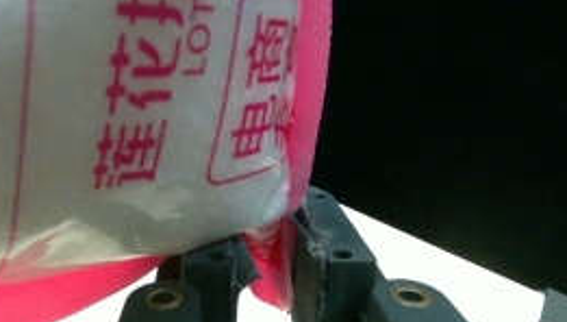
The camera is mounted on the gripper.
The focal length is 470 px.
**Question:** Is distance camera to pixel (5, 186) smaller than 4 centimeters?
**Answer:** No

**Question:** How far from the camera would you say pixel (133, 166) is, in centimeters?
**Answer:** 6.6

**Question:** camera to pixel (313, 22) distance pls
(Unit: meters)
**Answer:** 0.081

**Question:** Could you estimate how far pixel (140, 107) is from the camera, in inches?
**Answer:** 2.5

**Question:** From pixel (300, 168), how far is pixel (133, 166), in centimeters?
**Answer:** 3.5

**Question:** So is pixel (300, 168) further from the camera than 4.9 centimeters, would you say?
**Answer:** Yes

